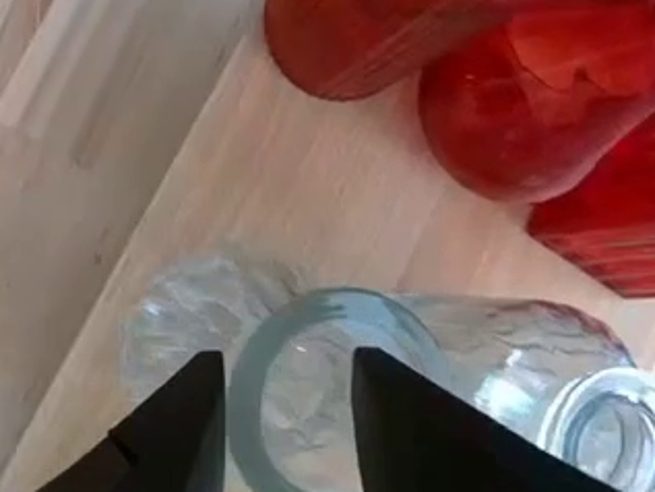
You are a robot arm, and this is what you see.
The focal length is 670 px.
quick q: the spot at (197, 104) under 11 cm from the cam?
No

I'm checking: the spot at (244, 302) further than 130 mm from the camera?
Yes

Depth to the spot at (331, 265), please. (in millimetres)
About 226 mm

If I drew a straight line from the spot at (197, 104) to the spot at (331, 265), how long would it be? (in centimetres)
About 8.6 cm

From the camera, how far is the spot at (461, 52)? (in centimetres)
About 20.9 cm

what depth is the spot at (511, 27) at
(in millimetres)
About 197 mm

